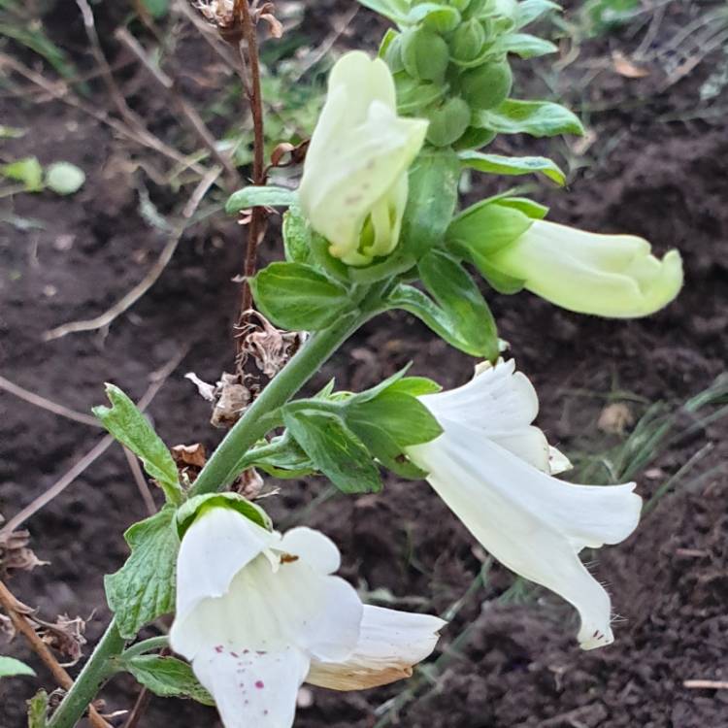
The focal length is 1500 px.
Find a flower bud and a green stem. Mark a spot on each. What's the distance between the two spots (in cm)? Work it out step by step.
Flower bud: pixel (360, 161), depth: about 22.4 cm
Green stem: pixel (272, 402), depth: about 27.1 cm
Offset in the image plane: about 4.0 cm
Depth offset = 27.1 - 22.4 = 4.7 cm
Total distance = sqrt(offset in the image plane^2 + depth offset^2) = sqrt(4.0^2 + 4.7^2) = 6.2 cm
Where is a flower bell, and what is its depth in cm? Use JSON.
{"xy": [523, 492], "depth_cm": 26.3}
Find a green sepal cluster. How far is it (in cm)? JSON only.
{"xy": [356, 433], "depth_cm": 26.7}
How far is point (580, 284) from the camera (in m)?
0.239
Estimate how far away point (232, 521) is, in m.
0.261
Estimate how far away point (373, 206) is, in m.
0.231
